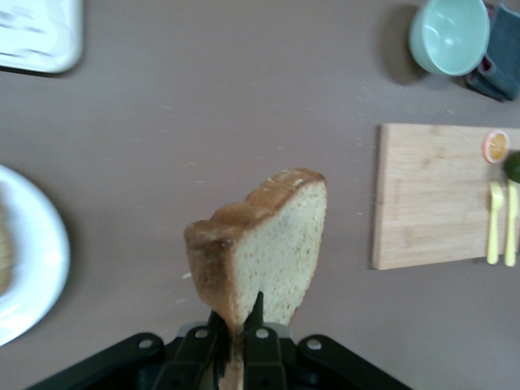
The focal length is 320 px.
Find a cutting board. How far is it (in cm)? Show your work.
Location: (435, 175)
Edge pixels: (438, 262), (444, 126)
Apparent size = √((444 - 438)² + (262 - 126)²) = 136 px
Physical size ≈ 23.6 cm
Distance from the camera = focal length × physical size / apparent size = 320 × 23.6 / 136 = 55.5 cm
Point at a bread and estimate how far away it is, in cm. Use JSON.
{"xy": [258, 244], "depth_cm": 12.9}
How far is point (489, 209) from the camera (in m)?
0.571
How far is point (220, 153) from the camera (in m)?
0.429
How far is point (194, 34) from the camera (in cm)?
39.8
